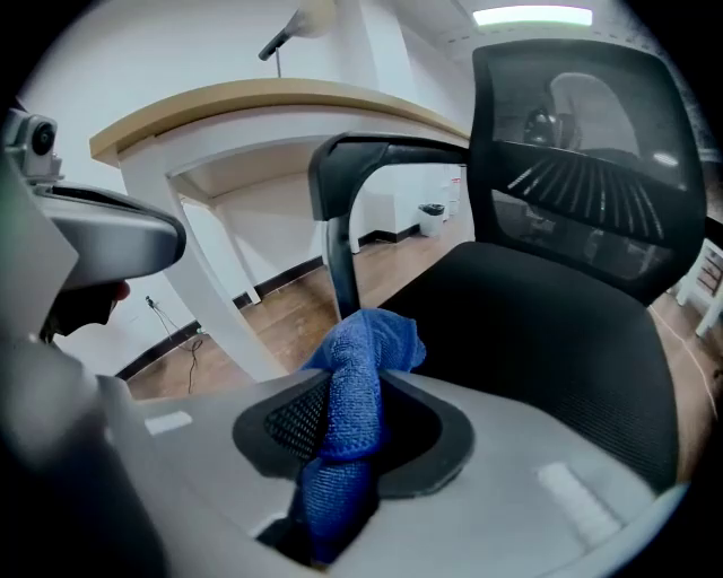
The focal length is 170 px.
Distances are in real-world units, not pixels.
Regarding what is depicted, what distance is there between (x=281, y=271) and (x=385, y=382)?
1.284m

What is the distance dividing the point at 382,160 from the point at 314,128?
13.2 centimetres

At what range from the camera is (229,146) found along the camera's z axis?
141 mm

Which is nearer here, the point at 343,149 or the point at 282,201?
the point at 343,149

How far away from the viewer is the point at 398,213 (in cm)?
144.7

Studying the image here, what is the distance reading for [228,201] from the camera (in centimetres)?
83.3

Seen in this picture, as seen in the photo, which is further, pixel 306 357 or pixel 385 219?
pixel 385 219

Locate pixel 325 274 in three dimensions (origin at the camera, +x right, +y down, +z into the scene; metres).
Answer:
(-0.246, -0.075, 1.287)

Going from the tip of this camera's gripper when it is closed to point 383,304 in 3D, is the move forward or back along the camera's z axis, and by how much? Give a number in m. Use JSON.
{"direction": "forward", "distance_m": 0.150}

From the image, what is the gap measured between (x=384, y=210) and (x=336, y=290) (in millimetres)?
1470

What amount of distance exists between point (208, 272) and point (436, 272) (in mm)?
358

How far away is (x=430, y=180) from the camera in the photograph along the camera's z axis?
1.553 m

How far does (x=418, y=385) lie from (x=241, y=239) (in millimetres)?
1238

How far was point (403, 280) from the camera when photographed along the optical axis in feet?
3.504

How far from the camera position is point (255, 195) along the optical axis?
92.0 cm

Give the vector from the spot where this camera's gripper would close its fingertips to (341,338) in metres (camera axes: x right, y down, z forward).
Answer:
(-0.004, -0.019, 0.000)

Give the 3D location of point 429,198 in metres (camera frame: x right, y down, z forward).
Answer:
(0.776, -0.939, 1.652)

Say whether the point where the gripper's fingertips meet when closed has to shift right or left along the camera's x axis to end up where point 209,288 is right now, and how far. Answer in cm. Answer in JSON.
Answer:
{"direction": "left", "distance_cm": 18.8}

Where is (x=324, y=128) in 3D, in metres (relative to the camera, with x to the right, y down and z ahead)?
(-0.050, -0.235, 0.200)

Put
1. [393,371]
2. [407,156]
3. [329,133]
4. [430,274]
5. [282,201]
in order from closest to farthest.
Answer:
1. [393,371]
2. [407,156]
3. [329,133]
4. [430,274]
5. [282,201]

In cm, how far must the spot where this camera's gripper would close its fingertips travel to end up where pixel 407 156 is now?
23.7

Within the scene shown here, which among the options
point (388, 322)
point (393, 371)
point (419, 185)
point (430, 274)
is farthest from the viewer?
point (419, 185)

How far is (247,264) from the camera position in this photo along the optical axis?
1.046 metres

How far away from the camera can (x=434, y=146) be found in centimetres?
19.8

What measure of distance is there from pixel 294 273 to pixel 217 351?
754 mm

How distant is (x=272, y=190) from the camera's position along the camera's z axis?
3.178 feet

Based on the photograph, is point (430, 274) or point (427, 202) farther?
point (427, 202)
